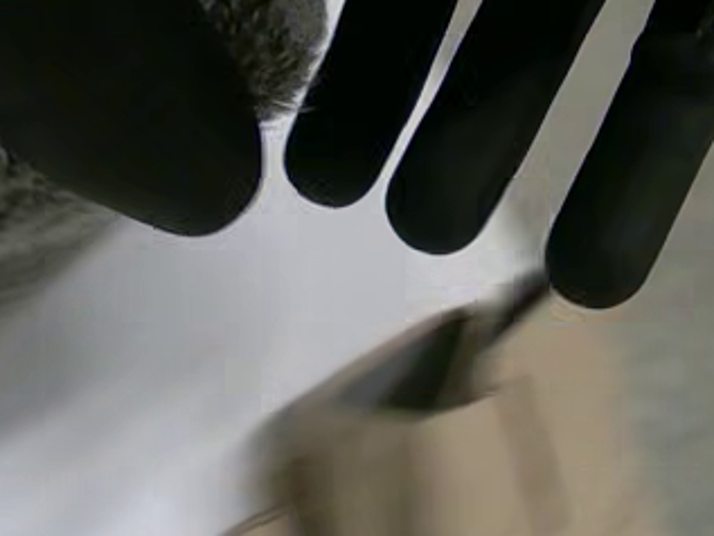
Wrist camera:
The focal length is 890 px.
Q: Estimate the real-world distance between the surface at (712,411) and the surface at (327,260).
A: 380 mm.
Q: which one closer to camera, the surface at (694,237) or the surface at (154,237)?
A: The surface at (154,237).
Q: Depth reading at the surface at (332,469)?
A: 230 mm.
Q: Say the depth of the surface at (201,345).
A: 277 mm.
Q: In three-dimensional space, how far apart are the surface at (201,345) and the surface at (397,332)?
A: 143 mm.
